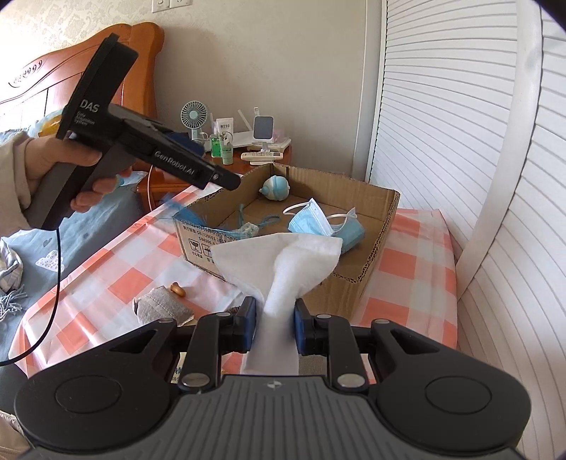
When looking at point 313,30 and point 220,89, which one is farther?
point 220,89

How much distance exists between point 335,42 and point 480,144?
74.7 centimetres

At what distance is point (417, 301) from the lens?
0.307 metres

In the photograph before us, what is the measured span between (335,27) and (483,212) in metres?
0.885

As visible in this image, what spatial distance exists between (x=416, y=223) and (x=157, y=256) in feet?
1.524

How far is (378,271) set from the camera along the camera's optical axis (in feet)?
1.171

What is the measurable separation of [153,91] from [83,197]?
2.854 ft

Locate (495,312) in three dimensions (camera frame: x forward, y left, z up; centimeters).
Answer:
(26.1, -30.7, -9.7)

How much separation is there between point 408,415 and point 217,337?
60 mm

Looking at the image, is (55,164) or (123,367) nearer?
(123,367)

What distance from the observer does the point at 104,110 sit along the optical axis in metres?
0.143

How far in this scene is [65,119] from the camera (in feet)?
0.415

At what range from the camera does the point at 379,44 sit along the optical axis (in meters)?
0.730

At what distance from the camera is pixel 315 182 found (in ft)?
1.569

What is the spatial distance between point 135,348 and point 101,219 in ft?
2.421

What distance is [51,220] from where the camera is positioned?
178mm

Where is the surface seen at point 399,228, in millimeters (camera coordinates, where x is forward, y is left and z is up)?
(435, -224, 26)

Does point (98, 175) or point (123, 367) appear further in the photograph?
point (98, 175)

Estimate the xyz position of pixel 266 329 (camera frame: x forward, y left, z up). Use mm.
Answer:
(125, 4, -42)

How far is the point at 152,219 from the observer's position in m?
0.468

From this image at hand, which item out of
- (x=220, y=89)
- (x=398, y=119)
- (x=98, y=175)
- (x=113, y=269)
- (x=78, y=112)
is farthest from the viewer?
(x=220, y=89)

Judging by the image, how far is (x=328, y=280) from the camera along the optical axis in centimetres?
25.0

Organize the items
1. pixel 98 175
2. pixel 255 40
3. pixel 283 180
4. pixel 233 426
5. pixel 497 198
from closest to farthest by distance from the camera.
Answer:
pixel 233 426, pixel 98 175, pixel 497 198, pixel 283 180, pixel 255 40
